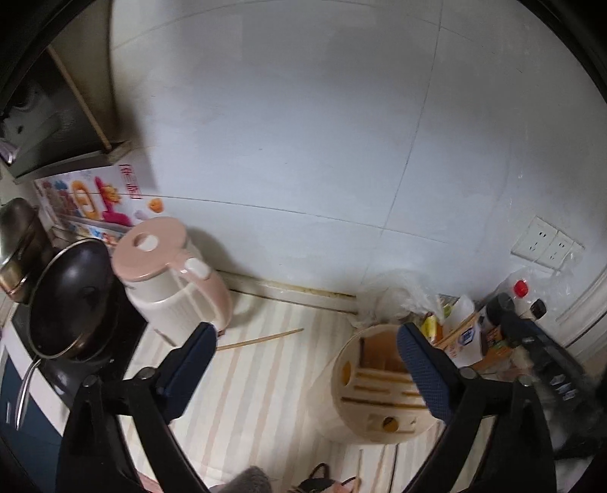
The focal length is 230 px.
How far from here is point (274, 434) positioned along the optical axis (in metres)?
0.31

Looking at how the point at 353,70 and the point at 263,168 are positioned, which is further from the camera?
the point at 263,168

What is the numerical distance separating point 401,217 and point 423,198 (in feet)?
0.15

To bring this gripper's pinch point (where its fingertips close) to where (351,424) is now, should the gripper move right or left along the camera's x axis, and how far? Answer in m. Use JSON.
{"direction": "right", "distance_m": 0.045}

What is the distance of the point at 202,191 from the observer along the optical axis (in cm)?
34.1

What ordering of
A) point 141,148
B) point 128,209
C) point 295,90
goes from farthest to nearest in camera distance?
1. point 128,209
2. point 141,148
3. point 295,90

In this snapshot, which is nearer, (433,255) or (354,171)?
(354,171)

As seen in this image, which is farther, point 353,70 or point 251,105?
point 251,105

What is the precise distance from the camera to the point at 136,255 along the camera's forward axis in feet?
0.86

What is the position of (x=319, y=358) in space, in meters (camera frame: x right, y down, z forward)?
(0.027, 0.198, 0.423)

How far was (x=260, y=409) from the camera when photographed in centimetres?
34.3

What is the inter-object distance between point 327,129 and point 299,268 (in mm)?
263

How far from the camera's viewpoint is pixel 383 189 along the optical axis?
0.951 ft

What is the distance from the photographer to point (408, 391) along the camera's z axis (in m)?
0.20

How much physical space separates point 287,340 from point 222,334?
0.14m

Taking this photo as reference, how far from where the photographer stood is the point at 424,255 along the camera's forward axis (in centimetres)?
35.8

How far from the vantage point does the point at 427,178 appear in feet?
0.86

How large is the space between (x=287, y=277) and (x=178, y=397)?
0.40 metres

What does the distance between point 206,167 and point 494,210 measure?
1.455ft

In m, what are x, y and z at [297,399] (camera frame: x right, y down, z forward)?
(-0.014, 0.257, 0.363)

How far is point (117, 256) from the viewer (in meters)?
0.26

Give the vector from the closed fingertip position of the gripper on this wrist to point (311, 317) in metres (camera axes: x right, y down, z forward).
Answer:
(0.013, 0.094, 0.353)

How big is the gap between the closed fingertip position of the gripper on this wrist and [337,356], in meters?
0.13

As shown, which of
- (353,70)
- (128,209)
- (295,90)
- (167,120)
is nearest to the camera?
(353,70)

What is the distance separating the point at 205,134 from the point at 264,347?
0.39 m

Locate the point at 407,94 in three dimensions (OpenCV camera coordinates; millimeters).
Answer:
(112, -179, 192)

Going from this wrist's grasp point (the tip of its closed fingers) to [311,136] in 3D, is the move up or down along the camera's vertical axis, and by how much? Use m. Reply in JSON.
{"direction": "up", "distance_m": 0.181}
